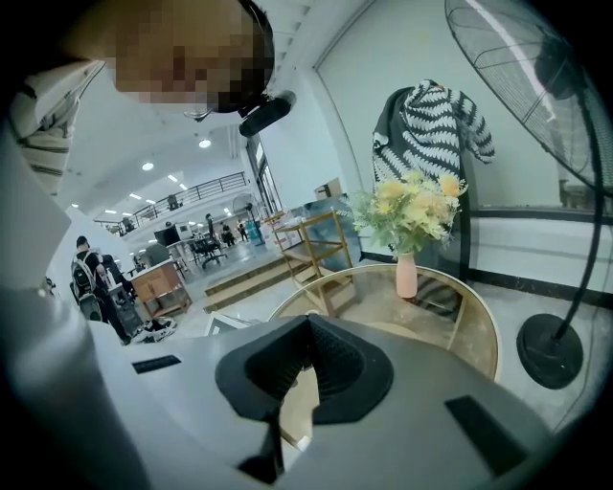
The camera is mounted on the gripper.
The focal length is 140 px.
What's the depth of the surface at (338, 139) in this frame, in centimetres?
136.3 centimetres
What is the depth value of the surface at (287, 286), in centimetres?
156.9 centimetres
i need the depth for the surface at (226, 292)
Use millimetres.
1653 millimetres
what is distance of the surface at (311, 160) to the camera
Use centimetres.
178.1 centimetres
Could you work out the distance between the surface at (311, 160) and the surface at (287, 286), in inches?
64.5 inches
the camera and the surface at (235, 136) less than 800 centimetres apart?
yes
